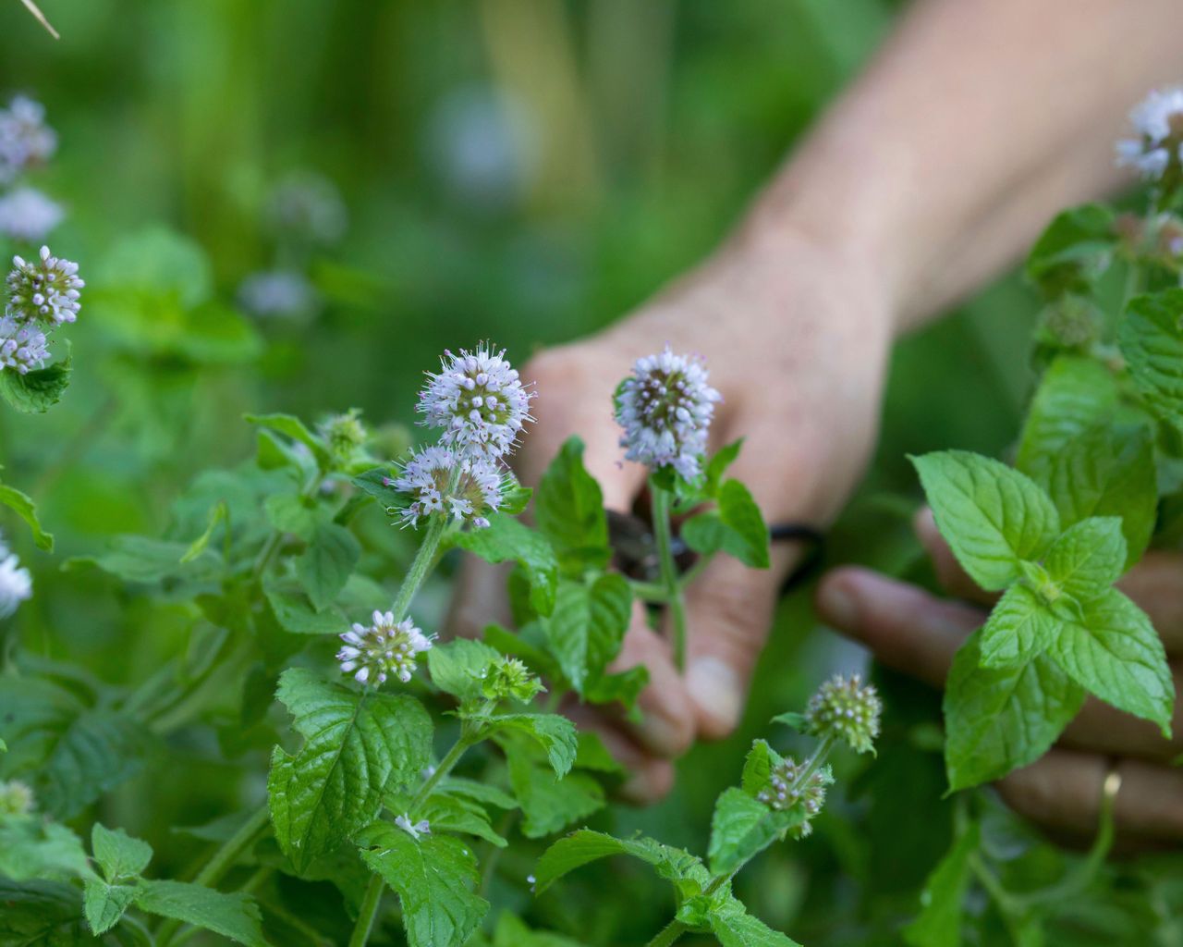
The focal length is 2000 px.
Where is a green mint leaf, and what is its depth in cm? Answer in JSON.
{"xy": [341, 760], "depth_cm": 44.1}
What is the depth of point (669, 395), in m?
0.475
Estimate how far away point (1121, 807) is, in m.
0.606
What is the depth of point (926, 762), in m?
0.605
